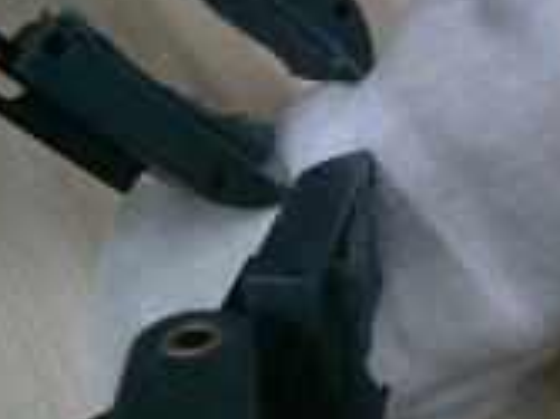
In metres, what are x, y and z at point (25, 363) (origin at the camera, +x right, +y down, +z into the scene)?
(-0.046, 0.028, 0.152)

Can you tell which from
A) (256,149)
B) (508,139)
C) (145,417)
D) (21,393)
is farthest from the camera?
(21,393)

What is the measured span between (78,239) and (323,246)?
96 millimetres

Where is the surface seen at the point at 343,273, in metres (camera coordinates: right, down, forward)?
(0.006, 0.006, 0.071)

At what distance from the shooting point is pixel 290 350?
0.219 ft

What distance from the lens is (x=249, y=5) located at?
112mm

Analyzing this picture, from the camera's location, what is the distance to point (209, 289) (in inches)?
3.91

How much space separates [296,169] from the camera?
9.8cm

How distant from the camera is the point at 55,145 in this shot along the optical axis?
0.344ft

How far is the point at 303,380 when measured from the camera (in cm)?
6.7

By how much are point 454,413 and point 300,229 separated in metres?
0.05

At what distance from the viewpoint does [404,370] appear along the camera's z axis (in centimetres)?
9.7

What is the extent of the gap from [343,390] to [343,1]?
0.204 ft

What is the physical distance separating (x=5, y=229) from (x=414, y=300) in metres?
0.10

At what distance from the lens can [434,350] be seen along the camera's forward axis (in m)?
0.10

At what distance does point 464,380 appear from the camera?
0.303ft

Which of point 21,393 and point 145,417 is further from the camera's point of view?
point 21,393

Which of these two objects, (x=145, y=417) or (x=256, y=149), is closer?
(x=145, y=417)

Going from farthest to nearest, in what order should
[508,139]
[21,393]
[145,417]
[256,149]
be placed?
[21,393] → [256,149] → [508,139] → [145,417]

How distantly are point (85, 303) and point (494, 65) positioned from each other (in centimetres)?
9.9

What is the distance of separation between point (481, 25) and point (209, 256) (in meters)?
0.05

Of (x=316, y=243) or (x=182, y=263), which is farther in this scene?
(x=182, y=263)

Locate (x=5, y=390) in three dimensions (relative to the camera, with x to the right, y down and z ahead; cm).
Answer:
(-4.9, 3.3, 15.2)
